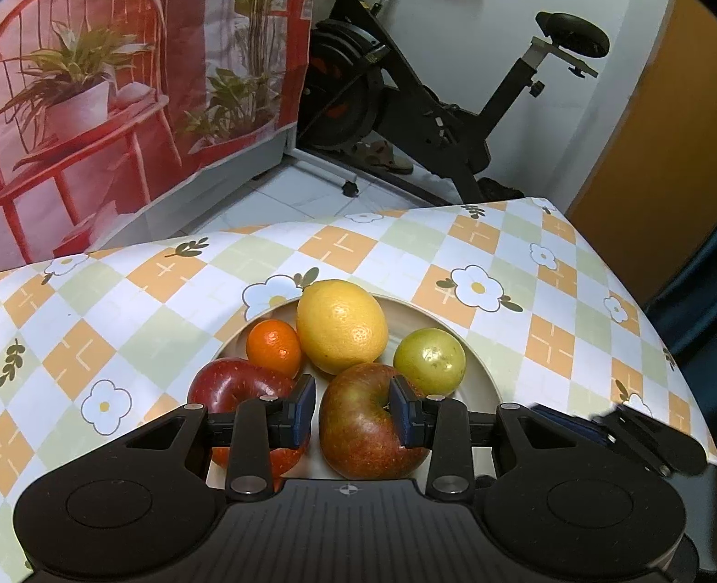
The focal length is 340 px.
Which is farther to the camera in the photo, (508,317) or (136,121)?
(136,121)

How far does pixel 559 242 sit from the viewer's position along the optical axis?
0.392 metres

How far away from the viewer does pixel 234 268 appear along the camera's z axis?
279 millimetres

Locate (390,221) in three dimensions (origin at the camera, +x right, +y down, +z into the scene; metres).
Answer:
(0.034, -0.073, 0.356)

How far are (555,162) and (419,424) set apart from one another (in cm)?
131.7

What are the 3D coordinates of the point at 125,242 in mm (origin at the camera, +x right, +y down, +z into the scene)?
(-585, -128, 715)

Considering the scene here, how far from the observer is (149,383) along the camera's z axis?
201 mm

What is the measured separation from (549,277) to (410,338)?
0.736ft

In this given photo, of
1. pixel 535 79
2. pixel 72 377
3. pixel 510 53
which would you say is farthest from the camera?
pixel 510 53

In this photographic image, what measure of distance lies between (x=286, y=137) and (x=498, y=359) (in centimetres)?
110.6

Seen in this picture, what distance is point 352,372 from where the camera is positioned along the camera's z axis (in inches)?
6.50

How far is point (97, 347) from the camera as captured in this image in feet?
0.676

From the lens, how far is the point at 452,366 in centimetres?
20.7

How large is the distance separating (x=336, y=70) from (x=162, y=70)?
603mm

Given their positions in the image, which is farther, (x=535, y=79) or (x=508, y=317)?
(x=535, y=79)

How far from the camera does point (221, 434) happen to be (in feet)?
0.297

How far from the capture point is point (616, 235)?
0.600 meters

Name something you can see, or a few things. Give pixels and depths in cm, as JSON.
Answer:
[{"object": "green fruit", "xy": [429, 361], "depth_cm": 20.5}, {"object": "lemon", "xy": [340, 324], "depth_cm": 19.9}, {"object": "red plant-print curtain", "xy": [104, 107], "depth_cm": 45.6}, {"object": "table", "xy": [126, 305], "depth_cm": 23.6}, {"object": "exercise bike", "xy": [425, 107], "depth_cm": 84.2}, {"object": "red-brown apple", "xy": [366, 428], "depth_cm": 13.9}]
